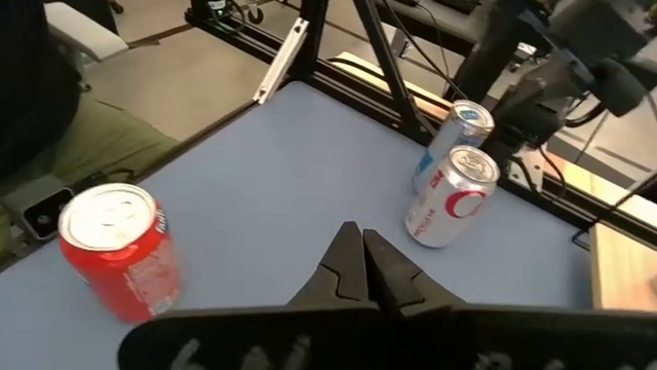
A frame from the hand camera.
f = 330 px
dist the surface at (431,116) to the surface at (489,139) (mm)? 107 mm
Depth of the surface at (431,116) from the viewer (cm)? 58.3 cm
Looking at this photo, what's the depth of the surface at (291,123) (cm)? 52.3 cm
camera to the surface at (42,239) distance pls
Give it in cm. 31.0 cm
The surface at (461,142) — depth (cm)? 39.6 cm
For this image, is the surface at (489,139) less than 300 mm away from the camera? no
